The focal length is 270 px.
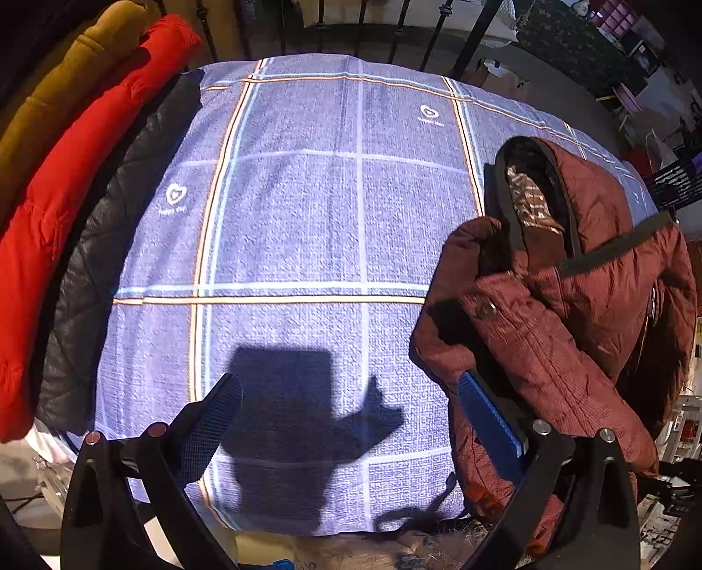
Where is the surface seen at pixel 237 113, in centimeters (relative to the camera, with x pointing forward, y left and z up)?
(25.9, 14.3, 23.0)

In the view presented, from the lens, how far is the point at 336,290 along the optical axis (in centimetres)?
23.0

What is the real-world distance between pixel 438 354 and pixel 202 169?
0.978 feet

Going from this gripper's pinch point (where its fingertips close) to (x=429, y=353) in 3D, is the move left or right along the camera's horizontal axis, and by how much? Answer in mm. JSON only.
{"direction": "right", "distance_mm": 62}

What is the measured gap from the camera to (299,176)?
0.243 metres

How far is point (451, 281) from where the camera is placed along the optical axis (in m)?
0.212

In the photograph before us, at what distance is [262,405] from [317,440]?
55mm

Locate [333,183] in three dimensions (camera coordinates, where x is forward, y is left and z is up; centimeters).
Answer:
(24.7, 1.7, 11.0)

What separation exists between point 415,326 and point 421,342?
0.62 inches

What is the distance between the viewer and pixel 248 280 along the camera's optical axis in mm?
222

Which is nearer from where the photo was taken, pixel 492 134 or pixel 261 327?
pixel 261 327

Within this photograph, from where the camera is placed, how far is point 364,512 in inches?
7.58

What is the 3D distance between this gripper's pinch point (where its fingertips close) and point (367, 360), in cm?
9.4

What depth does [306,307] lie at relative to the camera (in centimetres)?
22.3

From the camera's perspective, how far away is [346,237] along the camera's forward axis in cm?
24.0

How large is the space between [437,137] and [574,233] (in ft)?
0.633

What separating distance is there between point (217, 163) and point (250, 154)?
0.039 metres

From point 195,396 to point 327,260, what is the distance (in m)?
0.173

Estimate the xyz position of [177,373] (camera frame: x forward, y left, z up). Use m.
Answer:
(0.203, 0.160, -0.072)

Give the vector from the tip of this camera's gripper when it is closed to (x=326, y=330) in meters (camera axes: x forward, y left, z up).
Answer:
(0.091, 0.019, 0.006)

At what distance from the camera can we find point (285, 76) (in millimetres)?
274

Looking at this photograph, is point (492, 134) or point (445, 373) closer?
point (445, 373)

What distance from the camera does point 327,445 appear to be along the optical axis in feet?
0.663

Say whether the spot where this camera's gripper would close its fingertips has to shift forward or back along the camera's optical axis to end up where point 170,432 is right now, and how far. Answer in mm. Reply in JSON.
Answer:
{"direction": "back", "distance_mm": 70}
